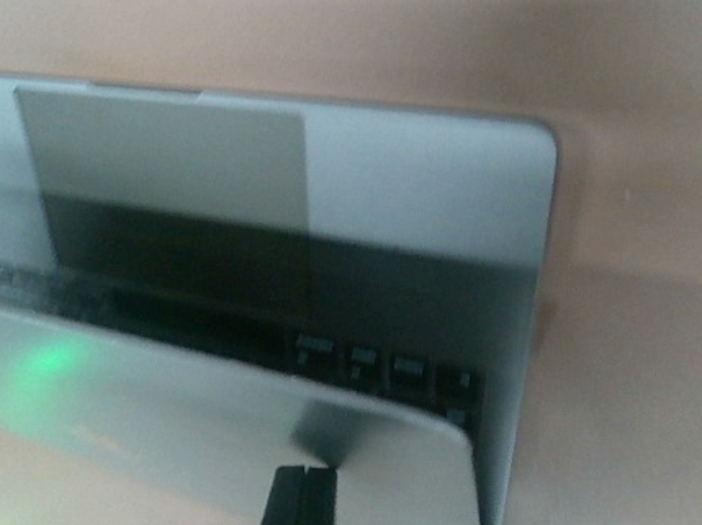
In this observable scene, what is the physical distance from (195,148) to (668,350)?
0.590ft

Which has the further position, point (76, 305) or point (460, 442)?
point (76, 305)

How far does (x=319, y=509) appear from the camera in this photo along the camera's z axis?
0.446ft

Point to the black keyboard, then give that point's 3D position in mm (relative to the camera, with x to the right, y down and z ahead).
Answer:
[362, 365], at (4, 41, 248)

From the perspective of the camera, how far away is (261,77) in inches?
8.80

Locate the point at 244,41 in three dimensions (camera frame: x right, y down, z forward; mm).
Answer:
(-37, -76, 220)

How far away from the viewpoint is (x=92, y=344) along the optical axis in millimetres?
172

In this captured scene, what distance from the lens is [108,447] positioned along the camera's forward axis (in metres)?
0.26

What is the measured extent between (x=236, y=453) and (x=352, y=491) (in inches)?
1.61

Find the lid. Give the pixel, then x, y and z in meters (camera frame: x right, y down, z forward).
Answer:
[149, 390], at (-0.059, 0.037, 0.183)

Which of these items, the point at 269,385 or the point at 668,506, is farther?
the point at 668,506

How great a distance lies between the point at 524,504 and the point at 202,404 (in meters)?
0.15

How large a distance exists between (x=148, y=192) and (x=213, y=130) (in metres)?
0.04

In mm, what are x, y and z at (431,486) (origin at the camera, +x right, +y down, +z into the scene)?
(20, 57, 158)

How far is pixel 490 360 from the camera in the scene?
22.4cm

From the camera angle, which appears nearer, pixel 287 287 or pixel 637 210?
pixel 637 210

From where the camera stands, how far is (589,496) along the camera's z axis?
0.24 m

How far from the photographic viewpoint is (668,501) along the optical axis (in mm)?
229

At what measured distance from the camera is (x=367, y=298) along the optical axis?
0.23 metres
